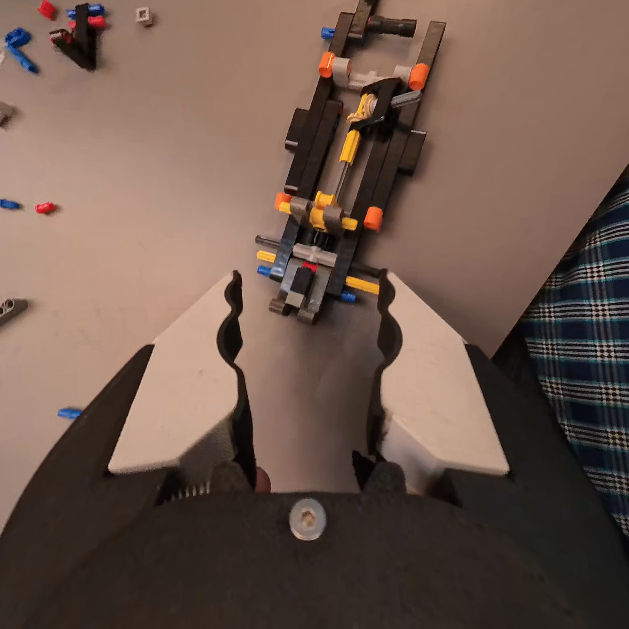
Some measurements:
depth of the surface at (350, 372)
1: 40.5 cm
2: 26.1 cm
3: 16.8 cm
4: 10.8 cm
3
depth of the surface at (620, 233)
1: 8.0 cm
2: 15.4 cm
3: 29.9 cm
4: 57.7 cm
2
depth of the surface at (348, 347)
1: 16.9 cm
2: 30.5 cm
1
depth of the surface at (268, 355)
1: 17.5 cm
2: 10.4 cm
1
